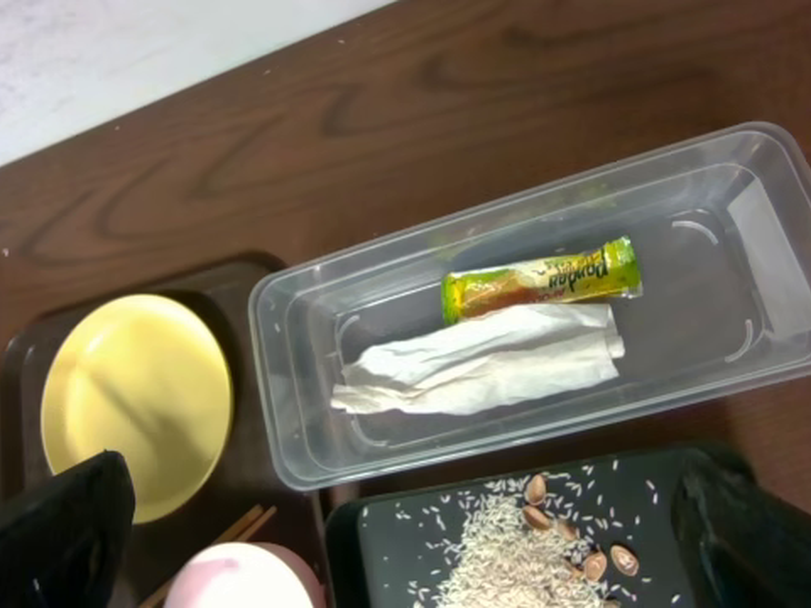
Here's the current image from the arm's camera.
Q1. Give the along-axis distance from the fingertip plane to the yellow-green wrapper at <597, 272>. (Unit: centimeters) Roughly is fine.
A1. The yellow-green wrapper at <597, 272>: 27 centimeters.

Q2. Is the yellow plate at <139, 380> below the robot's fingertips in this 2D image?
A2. No.

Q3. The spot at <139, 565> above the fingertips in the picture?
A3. No.

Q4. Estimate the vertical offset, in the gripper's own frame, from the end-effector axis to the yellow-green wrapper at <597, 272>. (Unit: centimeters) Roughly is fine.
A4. Move the gripper 6 centimeters down.

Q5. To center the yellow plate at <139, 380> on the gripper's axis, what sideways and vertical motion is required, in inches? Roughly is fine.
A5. It's 9 inches left and 7 inches down.

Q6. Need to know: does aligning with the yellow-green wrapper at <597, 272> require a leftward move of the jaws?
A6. No

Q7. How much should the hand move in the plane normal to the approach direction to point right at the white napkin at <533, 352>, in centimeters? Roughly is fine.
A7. It's 9 centimeters right and 11 centimeters down.

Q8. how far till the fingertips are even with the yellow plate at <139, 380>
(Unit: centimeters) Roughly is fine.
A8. The yellow plate at <139, 380>: 33 centimeters.

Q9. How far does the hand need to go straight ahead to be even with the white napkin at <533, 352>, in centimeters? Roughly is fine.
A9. 24 centimeters from the fingertips.

